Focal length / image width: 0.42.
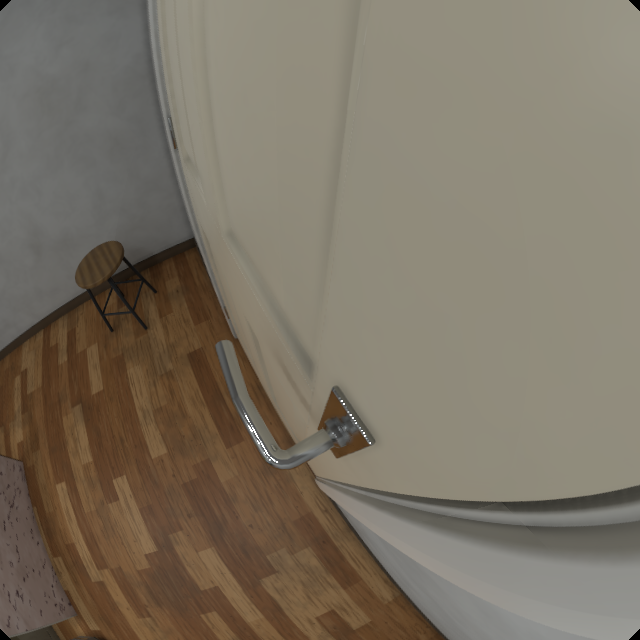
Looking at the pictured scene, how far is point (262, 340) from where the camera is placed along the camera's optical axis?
0.40 meters

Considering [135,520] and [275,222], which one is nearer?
[275,222]

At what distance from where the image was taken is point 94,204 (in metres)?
1.03

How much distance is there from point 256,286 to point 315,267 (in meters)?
0.16

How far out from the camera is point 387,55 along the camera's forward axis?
0.111ft

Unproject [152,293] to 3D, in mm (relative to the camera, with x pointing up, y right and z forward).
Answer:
(170, -1072, 1482)

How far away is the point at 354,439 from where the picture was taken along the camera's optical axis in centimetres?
15.9

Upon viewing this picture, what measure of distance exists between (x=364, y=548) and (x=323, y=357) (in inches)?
47.28

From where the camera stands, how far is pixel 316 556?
2.702 ft

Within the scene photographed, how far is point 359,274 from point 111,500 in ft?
5.10

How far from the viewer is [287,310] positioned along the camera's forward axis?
0.20 meters

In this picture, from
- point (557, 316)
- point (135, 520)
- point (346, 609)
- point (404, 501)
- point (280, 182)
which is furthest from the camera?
point (135, 520)

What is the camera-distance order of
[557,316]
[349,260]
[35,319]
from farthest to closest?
[35,319] > [349,260] > [557,316]

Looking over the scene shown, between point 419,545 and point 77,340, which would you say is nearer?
point 419,545

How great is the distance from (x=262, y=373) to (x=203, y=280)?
1.04m

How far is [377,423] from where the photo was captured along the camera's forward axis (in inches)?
4.96

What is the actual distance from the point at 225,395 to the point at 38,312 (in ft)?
5.31

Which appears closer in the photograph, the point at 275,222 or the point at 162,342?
the point at 275,222

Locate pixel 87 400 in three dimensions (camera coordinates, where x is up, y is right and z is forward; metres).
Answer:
(-0.455, -1.316, 1.066)

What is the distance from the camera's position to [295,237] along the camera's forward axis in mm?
135

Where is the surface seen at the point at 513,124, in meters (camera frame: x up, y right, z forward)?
(0.029, 0.029, 0.025)

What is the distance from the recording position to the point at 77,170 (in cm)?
82.8

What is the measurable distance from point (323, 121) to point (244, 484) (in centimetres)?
124.1
